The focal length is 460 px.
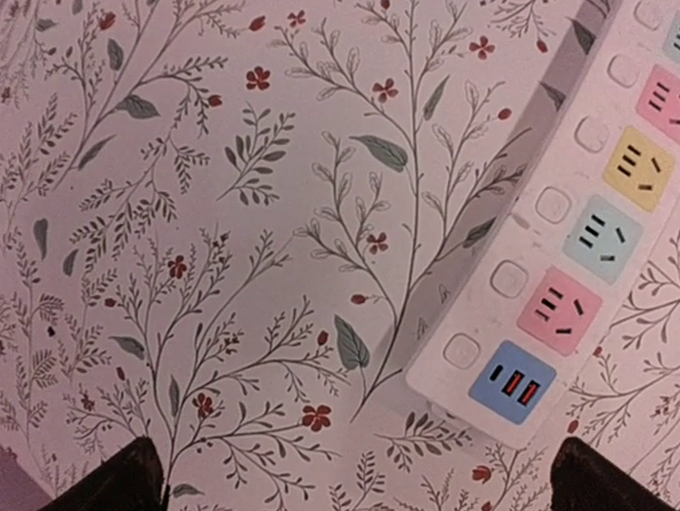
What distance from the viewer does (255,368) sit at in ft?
0.883

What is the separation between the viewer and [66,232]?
11.80 inches

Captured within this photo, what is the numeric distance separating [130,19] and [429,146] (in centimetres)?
24.0

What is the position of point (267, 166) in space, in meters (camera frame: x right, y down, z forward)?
(-0.043, -0.052, 0.264)

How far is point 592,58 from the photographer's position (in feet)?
0.654

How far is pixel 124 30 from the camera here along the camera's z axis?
28.6 centimetres

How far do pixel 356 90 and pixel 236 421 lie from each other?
21.5 centimetres

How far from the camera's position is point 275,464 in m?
0.269

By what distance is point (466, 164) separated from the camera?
240 millimetres

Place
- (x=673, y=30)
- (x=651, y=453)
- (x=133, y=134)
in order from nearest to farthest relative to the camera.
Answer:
(x=673, y=30) < (x=651, y=453) < (x=133, y=134)

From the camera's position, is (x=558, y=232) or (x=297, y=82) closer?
(x=558, y=232)

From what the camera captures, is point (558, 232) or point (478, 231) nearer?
point (558, 232)

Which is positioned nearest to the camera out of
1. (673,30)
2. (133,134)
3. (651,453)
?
(673,30)

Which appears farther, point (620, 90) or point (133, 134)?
point (133, 134)

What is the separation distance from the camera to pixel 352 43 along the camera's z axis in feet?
0.825

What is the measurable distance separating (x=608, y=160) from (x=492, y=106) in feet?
0.236

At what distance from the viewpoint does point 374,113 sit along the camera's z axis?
0.820 ft

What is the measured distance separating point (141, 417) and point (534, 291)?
266 millimetres

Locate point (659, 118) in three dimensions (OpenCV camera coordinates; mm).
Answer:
(164, -69, 188)

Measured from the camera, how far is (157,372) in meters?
0.285

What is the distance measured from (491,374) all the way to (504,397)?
0.047 feet

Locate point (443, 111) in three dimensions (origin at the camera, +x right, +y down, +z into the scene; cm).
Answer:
(5.7, -8.0, 24.2)

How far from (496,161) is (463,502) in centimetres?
20.2
